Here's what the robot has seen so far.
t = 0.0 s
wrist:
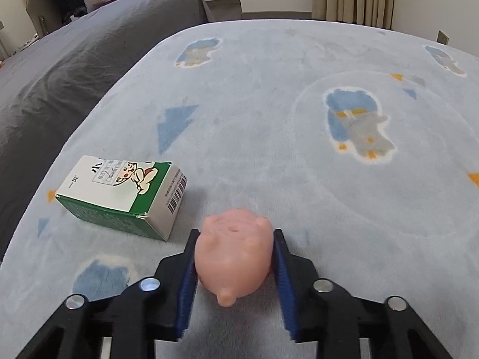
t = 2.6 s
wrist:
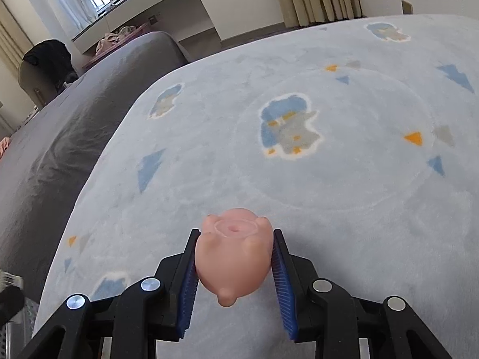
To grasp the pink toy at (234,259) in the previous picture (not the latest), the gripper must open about 3.1 centimeters.
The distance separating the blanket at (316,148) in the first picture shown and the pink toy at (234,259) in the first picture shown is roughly 10.3 centimeters.
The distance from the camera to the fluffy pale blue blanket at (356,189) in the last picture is 14.8 centimeters.
